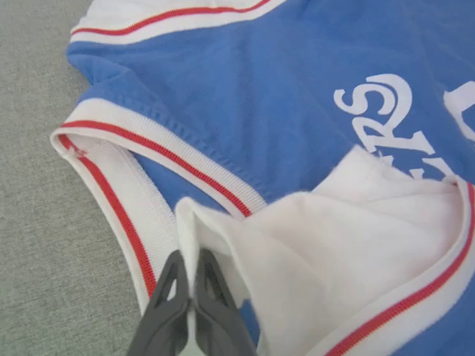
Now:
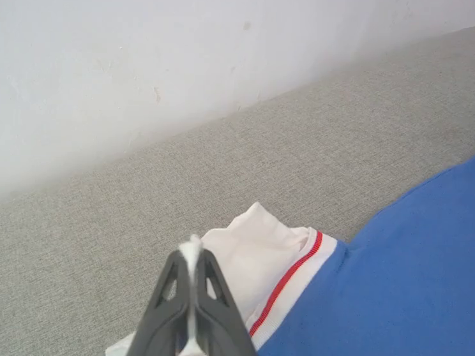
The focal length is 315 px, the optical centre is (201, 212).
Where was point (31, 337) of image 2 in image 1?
[14, 76]
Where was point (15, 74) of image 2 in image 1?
out of view
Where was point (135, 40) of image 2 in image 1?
out of view
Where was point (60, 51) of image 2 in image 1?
out of view
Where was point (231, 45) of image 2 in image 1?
out of view
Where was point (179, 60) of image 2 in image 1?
out of view
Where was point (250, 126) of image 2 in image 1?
out of view
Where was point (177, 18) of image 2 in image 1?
out of view
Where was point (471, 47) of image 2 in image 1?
out of view
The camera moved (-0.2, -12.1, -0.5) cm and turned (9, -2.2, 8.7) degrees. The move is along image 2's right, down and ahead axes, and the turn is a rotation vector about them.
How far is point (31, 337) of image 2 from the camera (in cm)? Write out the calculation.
Match in image 1: (14, 76)
Lens distortion: small
Without the rotation = (14, 76) rotated by (-9, 2.2, -8.7) degrees = (24, 160)
Disparity in y = 160 − 337 = -177 px
Pixels from centre = 160 − 212 = -52 px
Depth = (focal length × move down − pixels from centre × move ahead) / disparity = (315 × (-12.1) − (-52) × (-0.5)) / (-177) = (-3811.5 − 26) / (-177) = -3837.5 / (-177) = 21.7 cm
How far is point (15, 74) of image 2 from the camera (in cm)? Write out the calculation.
Match in image 1: out of view, so can't triangulate
Depth by eye ≈ 29.9 cm
